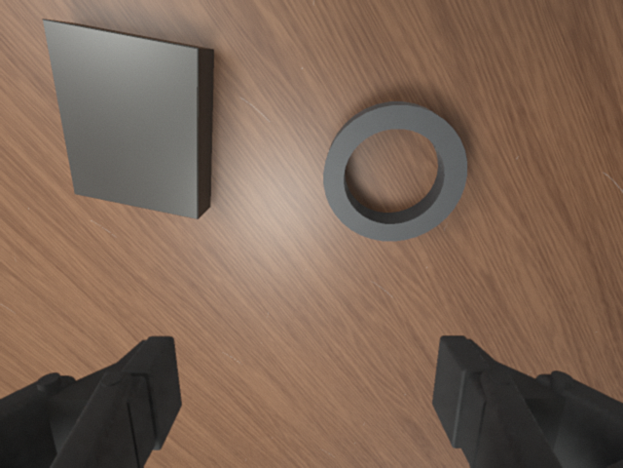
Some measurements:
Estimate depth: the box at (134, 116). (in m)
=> It's about 0.254 metres away.
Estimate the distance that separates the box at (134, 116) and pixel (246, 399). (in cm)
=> Roughly 36.0 centimetres in a straight line.
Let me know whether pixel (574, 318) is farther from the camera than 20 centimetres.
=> Yes
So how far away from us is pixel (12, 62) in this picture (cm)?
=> I'd say 27.7 centimetres.
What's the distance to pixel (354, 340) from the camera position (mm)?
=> Estimated at 370 millimetres.
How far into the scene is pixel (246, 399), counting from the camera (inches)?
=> 17.3 inches, roughly.
